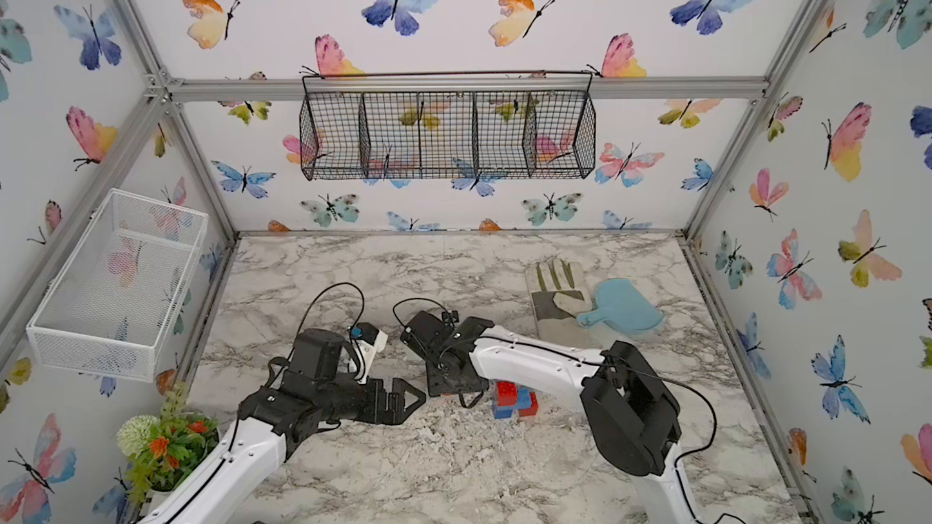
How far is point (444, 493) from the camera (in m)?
0.840
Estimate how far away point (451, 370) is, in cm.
69.1
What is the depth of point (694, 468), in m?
0.868
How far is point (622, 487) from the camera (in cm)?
85.1
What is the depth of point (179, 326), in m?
1.063
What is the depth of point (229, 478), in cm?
49.7
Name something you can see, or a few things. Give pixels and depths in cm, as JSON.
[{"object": "grey white work glove", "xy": [567, 281], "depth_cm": 112.3}, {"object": "potted artificial flower plant", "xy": [162, 450], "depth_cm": 69.1}]
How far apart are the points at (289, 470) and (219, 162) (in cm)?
69.6
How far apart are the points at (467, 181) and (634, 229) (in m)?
0.465
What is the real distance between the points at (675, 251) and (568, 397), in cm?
79.6
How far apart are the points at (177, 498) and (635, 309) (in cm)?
94.3
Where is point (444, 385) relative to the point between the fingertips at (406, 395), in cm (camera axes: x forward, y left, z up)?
4.2, -6.3, 0.8
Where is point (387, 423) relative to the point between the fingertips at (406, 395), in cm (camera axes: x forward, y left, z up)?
-9.6, 2.1, -1.7
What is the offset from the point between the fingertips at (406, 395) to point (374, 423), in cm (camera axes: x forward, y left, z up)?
-10.4, 4.0, -1.6
